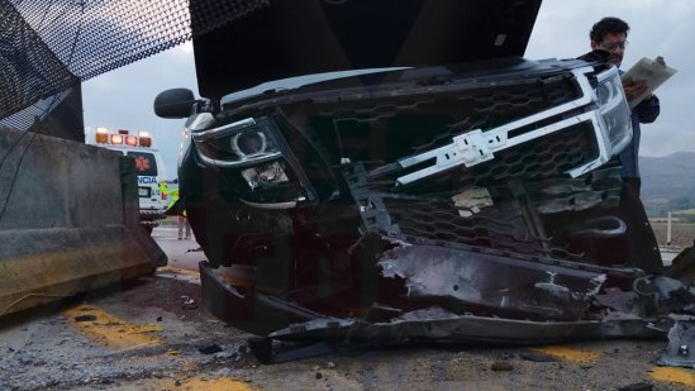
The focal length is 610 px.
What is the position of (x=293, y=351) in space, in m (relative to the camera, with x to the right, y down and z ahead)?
(-0.25, 0.72, 2.82)

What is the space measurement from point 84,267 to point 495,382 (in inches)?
125

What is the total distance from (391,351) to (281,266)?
907 mm

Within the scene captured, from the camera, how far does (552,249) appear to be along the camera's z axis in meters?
2.98

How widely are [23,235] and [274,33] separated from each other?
2.09 metres

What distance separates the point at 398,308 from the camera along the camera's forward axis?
284 centimetres

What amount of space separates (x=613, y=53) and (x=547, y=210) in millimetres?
2161

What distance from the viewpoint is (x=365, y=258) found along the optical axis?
286cm

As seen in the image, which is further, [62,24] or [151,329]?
[62,24]

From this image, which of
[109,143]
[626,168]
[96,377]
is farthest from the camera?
[109,143]

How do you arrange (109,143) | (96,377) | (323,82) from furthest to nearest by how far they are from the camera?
(109,143), (323,82), (96,377)

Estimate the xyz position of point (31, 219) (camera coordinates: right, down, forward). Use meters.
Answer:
(-2.07, 0.16, 4.09)

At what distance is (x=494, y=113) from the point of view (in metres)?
3.02

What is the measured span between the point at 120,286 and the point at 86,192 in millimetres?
835

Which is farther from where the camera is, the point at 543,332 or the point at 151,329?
the point at 151,329

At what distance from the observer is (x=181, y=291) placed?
16.5 ft

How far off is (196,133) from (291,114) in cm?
53

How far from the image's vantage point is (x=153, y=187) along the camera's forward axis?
13052 millimetres

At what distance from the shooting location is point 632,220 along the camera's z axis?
325cm

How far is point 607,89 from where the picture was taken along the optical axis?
10.4ft

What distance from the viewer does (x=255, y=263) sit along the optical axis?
11.8 feet

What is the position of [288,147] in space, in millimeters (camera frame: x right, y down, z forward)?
(-275, -222, 2868)
